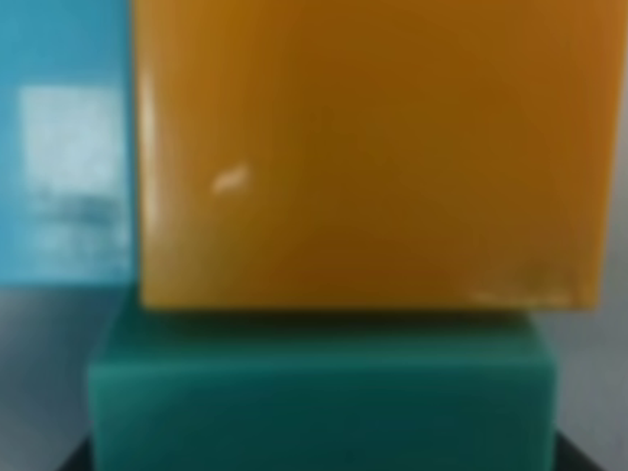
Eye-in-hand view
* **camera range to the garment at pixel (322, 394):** No garment in view.
* **the teal-green cube at pixel (324, 445) camera distance:** 77 mm.
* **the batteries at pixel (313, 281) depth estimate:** Batteries not found.
* **the surface at (211, 250)–the surface at (113, 460) distance:** 21 mm.
* **orange cube (x, y):** (382, 83)
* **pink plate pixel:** Not visible.
